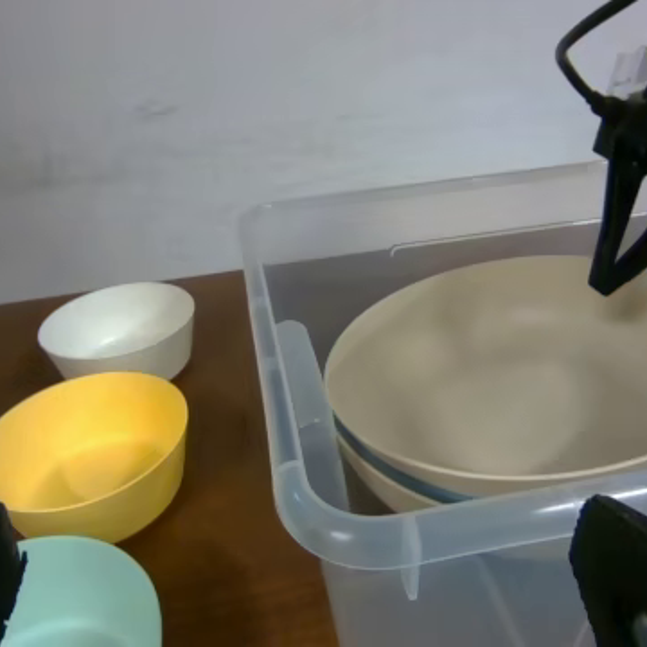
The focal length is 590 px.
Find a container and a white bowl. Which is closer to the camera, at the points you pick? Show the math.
Container: at (401, 227), depth ≈ 38.6 cm
White bowl: at (117, 329), depth ≈ 50.0 cm
Compare the depths: 38.6 < 50.0
Closer to the camera: container
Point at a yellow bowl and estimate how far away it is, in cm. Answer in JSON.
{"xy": [78, 457], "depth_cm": 37.4}
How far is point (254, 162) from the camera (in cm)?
59.1
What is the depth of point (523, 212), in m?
0.39
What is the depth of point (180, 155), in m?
0.58
